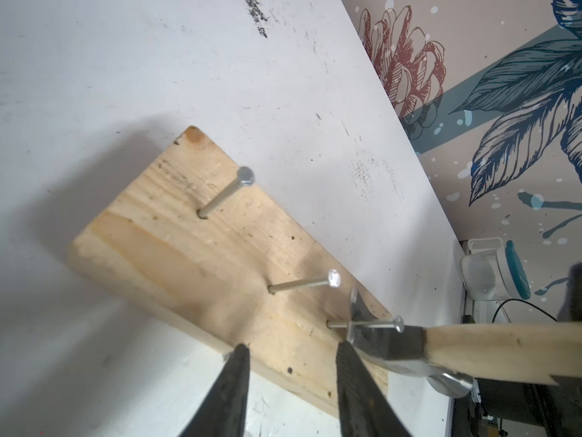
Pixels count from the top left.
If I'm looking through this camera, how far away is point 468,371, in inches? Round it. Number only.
5
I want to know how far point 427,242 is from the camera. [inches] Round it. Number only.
16
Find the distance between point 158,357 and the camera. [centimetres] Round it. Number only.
13
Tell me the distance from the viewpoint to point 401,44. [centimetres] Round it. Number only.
48
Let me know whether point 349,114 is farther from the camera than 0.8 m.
Nope
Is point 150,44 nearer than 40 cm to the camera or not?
Yep
